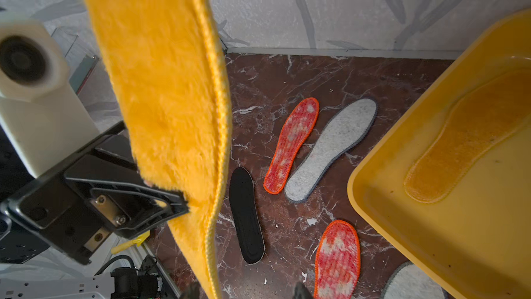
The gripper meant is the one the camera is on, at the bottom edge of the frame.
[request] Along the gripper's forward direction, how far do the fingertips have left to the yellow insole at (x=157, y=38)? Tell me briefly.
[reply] 2.5 cm.
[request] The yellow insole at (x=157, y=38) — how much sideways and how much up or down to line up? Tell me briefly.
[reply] About 3.3 cm left and 9.8 cm up.
